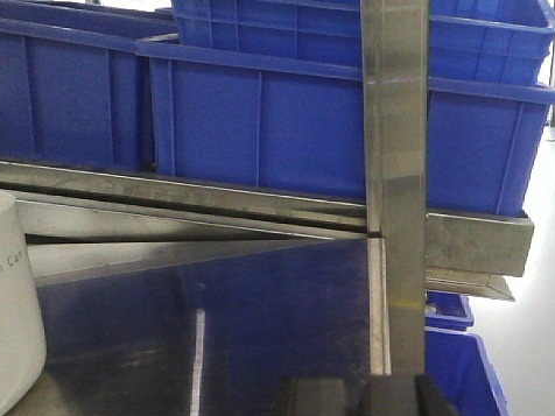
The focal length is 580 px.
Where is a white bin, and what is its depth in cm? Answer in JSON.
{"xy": [6, 308], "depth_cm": 34.1}
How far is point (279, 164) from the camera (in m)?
0.674
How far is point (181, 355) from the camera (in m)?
0.418
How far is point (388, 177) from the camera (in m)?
0.594
